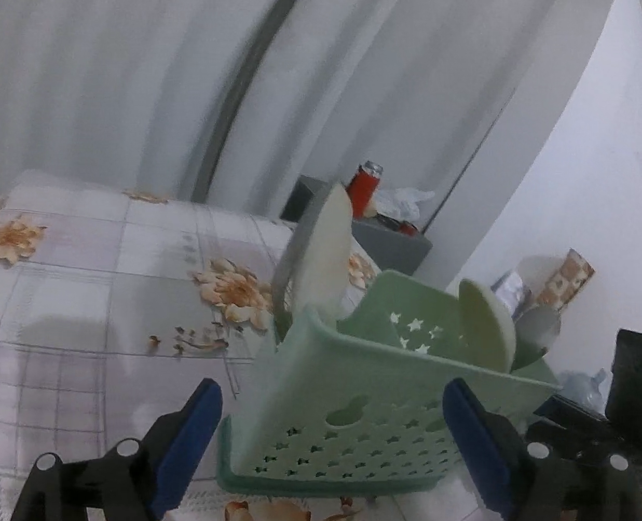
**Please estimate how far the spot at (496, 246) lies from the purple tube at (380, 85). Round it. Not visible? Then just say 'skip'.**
skip

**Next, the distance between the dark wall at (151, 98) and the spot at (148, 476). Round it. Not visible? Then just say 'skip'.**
skip

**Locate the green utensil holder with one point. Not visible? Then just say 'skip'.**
(370, 409)

